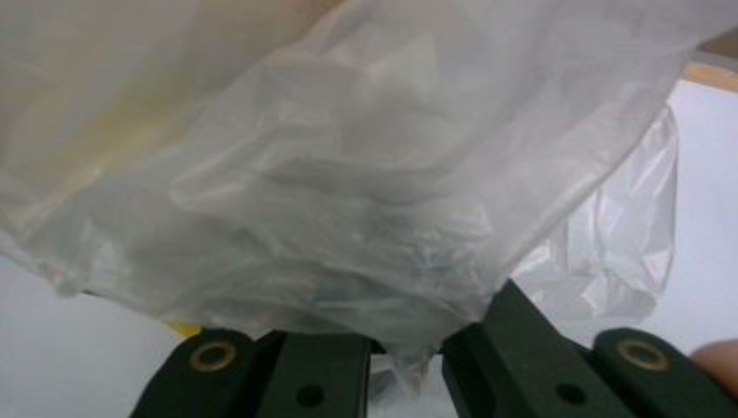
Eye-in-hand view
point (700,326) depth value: 6.3 in
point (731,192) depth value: 8.6 in
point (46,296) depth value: 6.0 in
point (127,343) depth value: 5.6 in
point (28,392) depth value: 5.1 in
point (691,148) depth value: 9.6 in
